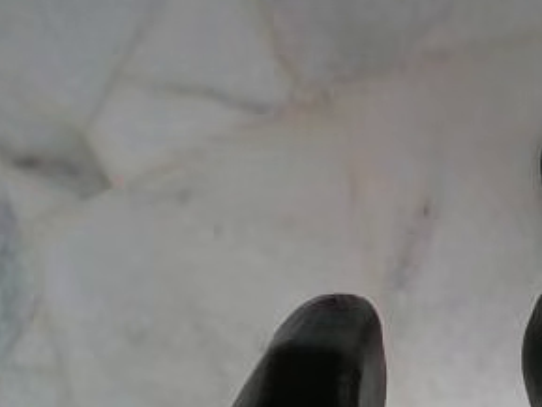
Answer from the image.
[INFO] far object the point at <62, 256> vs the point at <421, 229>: The point at <62, 256>
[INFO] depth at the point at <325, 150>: 67 cm
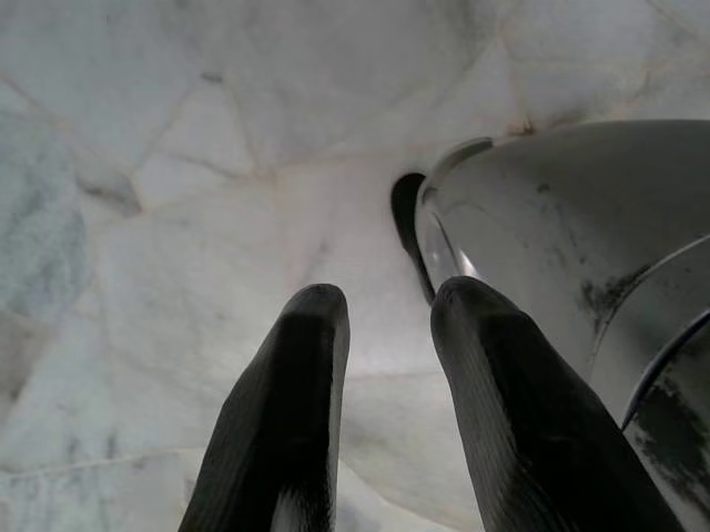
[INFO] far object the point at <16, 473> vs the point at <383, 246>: The point at <16, 473>
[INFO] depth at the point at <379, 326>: 66 cm
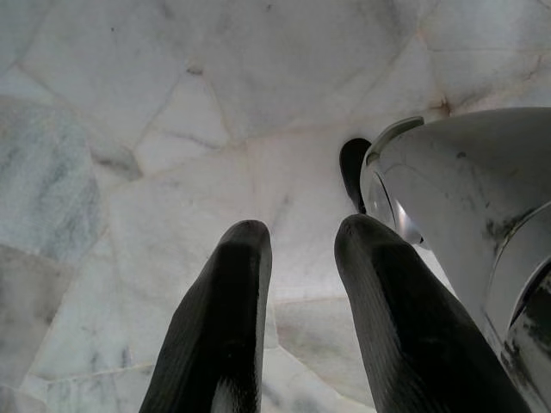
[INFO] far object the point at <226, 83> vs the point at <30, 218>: The point at <30, 218>
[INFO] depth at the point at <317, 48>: 62 cm
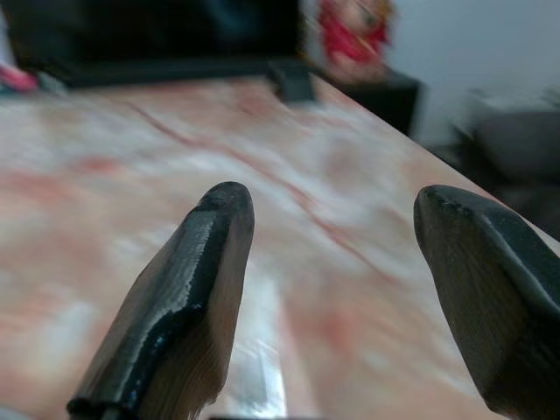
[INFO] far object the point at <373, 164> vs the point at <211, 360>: The point at <373, 164>
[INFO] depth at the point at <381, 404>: 19 cm
